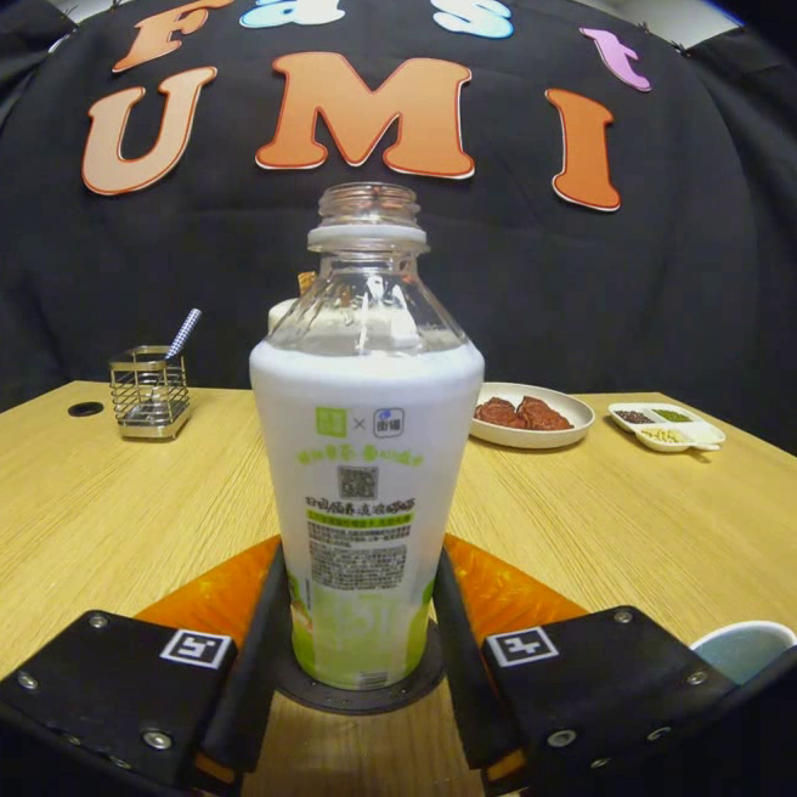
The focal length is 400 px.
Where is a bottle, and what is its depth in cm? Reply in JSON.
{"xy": [366, 363], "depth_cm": 8.0}
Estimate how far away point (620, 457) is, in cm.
34.8
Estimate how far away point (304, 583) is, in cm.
10.4
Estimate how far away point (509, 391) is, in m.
0.520
